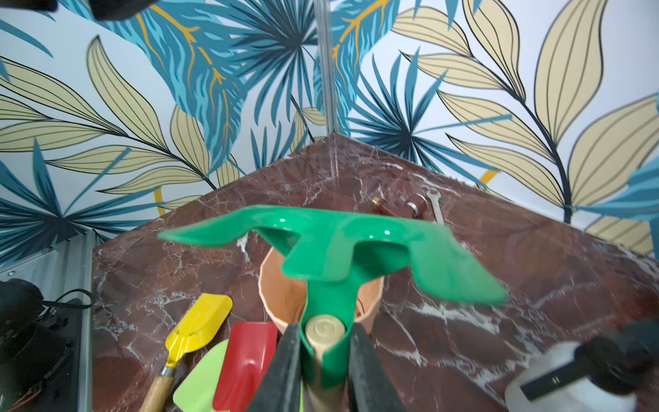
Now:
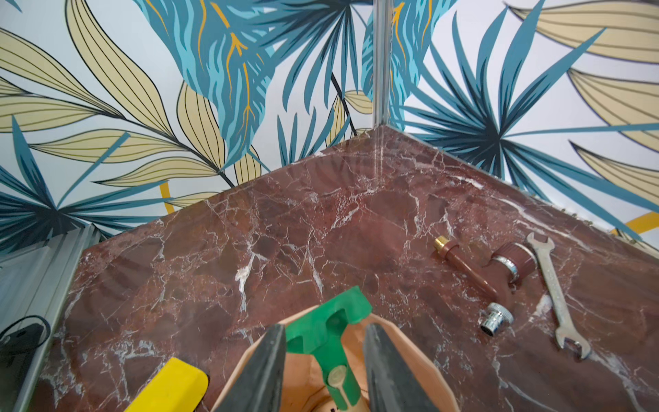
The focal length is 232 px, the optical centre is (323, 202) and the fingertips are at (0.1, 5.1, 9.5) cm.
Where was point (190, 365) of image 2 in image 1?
[217, 295]
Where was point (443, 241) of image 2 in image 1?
[376, 200]
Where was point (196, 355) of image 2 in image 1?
[219, 291]
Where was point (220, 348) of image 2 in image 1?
[236, 284]
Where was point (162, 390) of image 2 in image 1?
[203, 306]
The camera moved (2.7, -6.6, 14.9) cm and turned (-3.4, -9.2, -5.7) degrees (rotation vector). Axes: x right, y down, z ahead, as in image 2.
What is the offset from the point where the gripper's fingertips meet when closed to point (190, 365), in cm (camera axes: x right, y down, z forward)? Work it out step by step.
Same point in image 1: (217, 295)
Lens distortion: small
With the camera's turn undone = (217, 295) rotated by (3.4, 9.2, 5.7) degrees = (254, 266)
Shift in y = 266 - 365 = -99 px
Pixels from centre = 266 - 202 = 64 px
Depth = (focal length × move down - pixels from centre × move ahead) / shift = (232 × (-6.6) - 64 × 14.9) / (-99) = (-1531.2 - 953.6) / (-99) = -2484.8 / (-99) = 25.1 cm
Right of the camera ≈ -14.5 cm
Down from the camera ≈ 16.5 cm
Offset = (right, down, depth) - fingertips = (-14.5, 16.5, 25.1) - (0.1, 5.1, 9.5) = (-14.6, 11.4, 15.6) cm
If I closed now, would that point be between the fingertips? no
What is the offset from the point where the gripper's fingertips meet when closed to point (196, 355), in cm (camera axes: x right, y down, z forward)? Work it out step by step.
Same point in image 1: (219, 291)
Lens distortion: small
With the camera's turn undone = (219, 291) rotated by (3.4, 9.2, 5.7) degrees = (256, 263)
Shift in y = 263 - 355 = -92 px
Pixels from centre = 263 - 202 = 61 px
Depth = (focal length × move down - pixels from centre × move ahead) / shift = (232 × (-6.6) - 61 × 14.9) / (-92) = (-1531.2 - 908.9) / (-92) = -2440.1 / (-92) = 26.5 cm
Right of the camera ≈ -14.6 cm
Down from the camera ≈ 16.4 cm
Offset = (right, down, depth) - fingertips = (-14.6, 16.4, 26.5) - (0.1, 5.1, 9.5) = (-14.7, 11.3, 17.0) cm
If I closed now, would that point be between the fingertips? no
